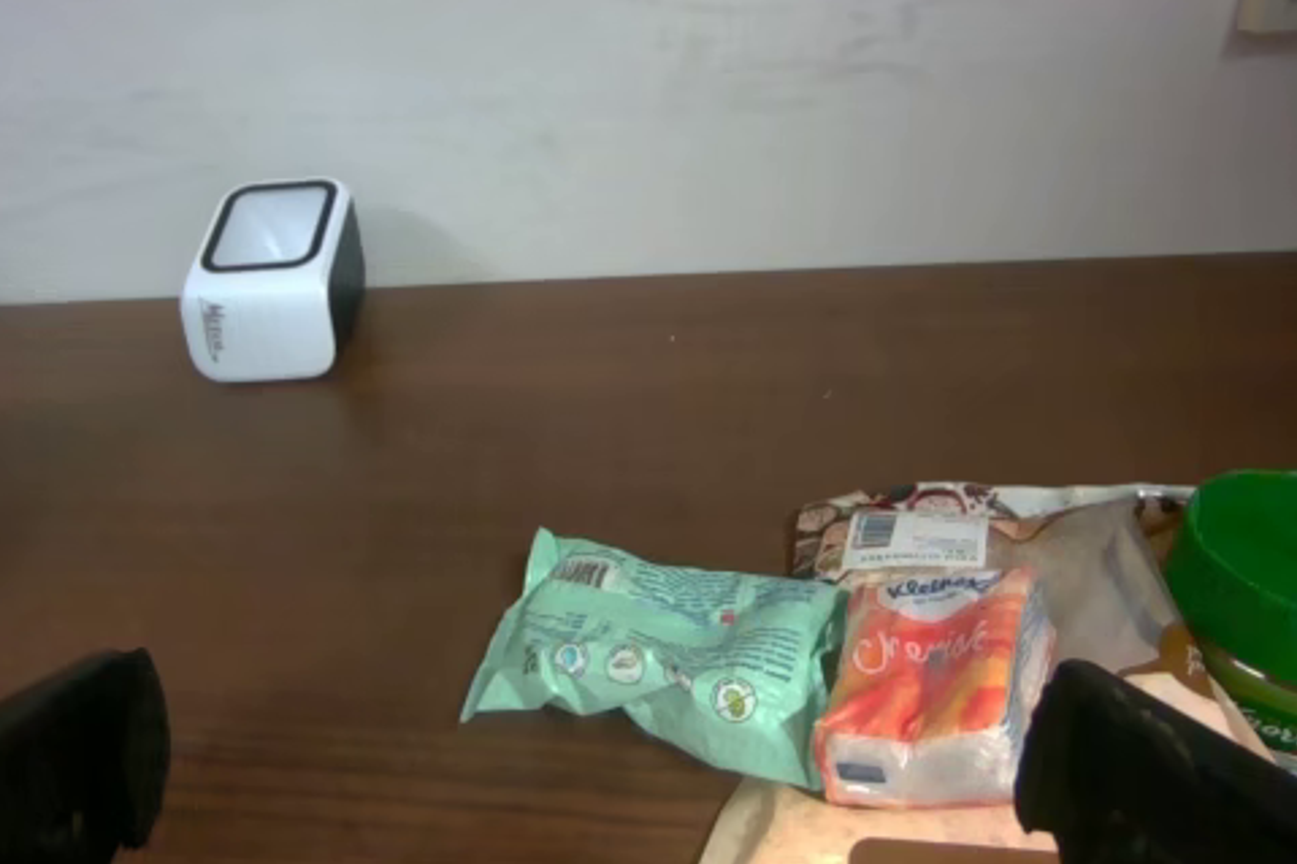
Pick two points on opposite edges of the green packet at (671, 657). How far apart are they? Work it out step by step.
Real size ≈ 10.7 cm
Edge pixels: (500, 625), (825, 686)
Apparent size = √((825 - 500)² + (686 - 625)²) = 331 px
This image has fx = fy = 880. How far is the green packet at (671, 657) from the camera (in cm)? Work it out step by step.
Distance = focal length × real size / apparent size = 880 × 10.7 / 331 = 28.4 cm
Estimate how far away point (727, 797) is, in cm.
26.7
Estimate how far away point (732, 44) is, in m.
0.54
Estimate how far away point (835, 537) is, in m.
0.34
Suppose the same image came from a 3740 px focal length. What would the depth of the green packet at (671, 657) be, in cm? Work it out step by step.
Distance = focal length × real size / apparent size = 3740 × 10.7 / 331 = 120.9 cm
